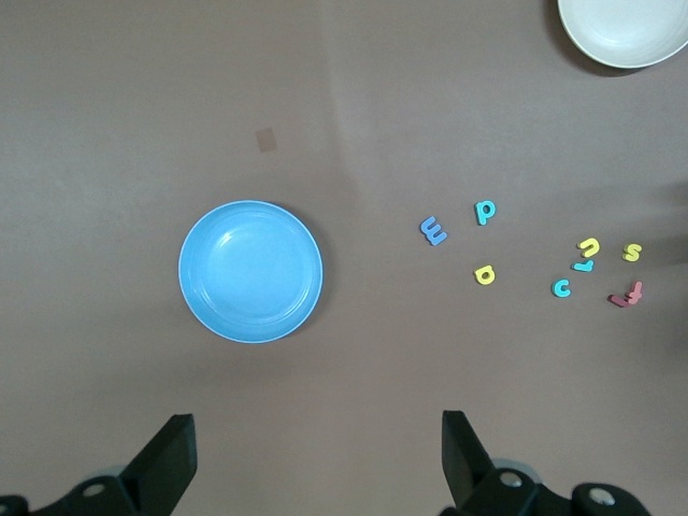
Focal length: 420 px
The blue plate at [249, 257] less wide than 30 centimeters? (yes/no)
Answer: Yes
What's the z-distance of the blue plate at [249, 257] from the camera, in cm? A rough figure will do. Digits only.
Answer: 59
